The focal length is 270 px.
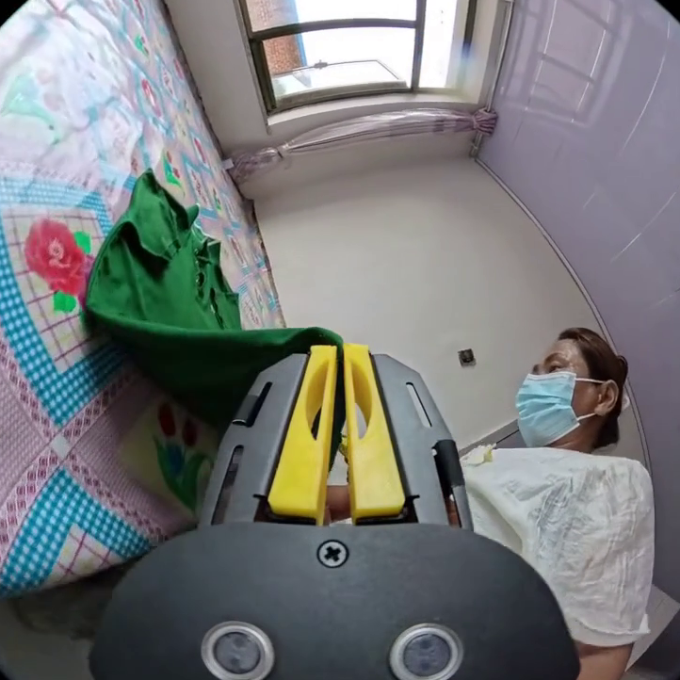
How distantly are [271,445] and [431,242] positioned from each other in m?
2.513

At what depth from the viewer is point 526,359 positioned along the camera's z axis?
1.932m

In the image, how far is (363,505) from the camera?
6.1cm

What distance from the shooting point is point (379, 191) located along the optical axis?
242.4 cm

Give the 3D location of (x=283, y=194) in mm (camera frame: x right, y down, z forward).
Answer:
(-578, -1485, 2440)

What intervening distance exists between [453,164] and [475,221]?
911 mm

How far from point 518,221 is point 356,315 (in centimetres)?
211.6

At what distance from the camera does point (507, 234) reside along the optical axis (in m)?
2.278

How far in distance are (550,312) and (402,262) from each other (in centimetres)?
152.0

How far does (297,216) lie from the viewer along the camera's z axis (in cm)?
235.6

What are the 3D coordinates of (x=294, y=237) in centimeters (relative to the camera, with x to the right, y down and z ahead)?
(-41.3, -92.9, 228.6)

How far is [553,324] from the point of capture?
6.583 ft

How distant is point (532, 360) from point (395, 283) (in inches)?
54.34

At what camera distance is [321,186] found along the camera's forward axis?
8.053ft

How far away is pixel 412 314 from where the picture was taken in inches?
81.32

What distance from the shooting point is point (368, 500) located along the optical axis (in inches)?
2.45

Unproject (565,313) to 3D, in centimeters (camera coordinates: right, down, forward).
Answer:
(221.1, -28.7, 202.7)

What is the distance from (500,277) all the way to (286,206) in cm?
213.9
